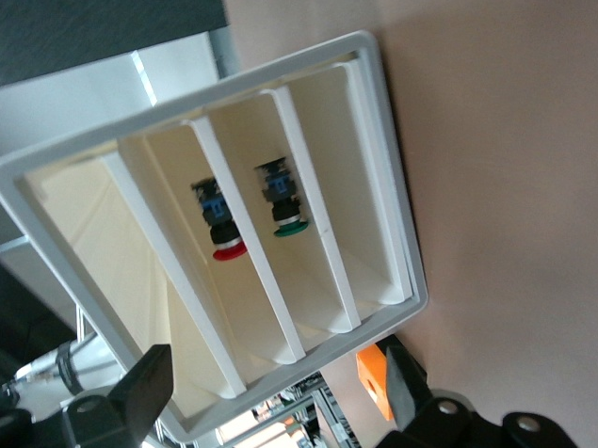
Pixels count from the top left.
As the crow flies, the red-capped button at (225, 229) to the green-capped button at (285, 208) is 6.8 cm.
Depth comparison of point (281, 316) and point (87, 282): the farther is point (281, 316).
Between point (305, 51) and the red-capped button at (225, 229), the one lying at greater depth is the red-capped button at (225, 229).
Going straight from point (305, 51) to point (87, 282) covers 24.0 cm.
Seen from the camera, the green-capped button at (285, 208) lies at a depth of 37.8 cm.
